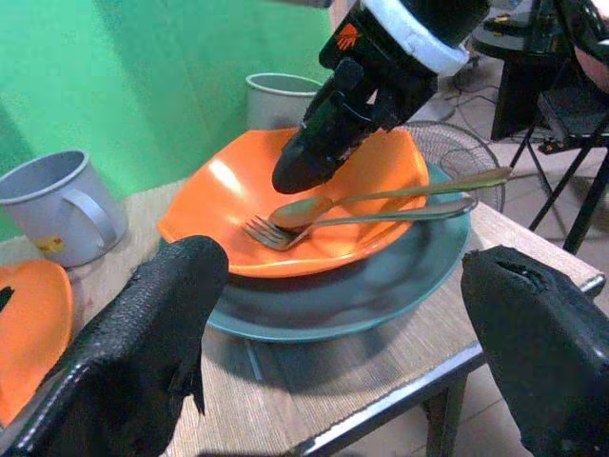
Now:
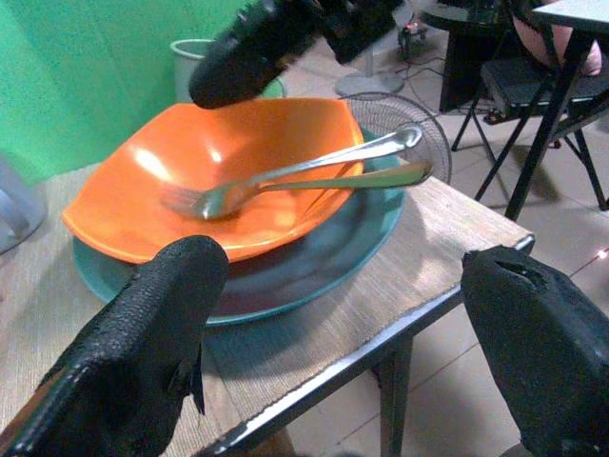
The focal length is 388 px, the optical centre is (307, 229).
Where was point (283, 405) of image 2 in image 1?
[348, 424]
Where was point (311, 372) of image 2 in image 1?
[376, 395]
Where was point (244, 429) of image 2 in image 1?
[312, 444]
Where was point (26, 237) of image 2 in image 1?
[110, 249]
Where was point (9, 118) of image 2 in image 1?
[104, 143]
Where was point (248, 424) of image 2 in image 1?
[316, 439]
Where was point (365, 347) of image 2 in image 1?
[429, 376]
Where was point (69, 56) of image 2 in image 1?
[158, 89]
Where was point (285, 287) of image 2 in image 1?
[353, 311]
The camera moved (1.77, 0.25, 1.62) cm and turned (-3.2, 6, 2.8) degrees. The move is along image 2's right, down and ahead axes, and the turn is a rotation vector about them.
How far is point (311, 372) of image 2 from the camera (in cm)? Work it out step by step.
Match in image 1: (376, 395)
Lens distortion: small
Without the rotation = (376, 395) rotated by (3.2, -6, -2.8) degrees = (341, 365)
Parallax in x = 341 - 311 = 30 px
Pixels from centre = 341 - 307 = 34 px
Depth = (focal length * move right - pixels from centre * move ahead) / parallax = (388 * 1.77 - 34 * 1.62) / 30 = (686.76 - 55.08) / 30 = 631.68 / 30 = 21.1 cm
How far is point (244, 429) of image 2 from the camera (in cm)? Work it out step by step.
Match in image 1: (312, 444)
Lens distortion: small
Without the rotation = (312, 444) rotated by (3.2, -6, -2.8) degrees = (281, 418)
Parallax in x = 281 - 244 = 37 px
Pixels from centre = 281 - 307 = -26 px
Depth = (focal length * move right - pixels from centre * move ahead) / parallax = (388 * 1.77 - (-26) * 1.62) / 37 = (686.76 - (-42.12)) / 37 = 728.88 / 37 = 19.7 cm
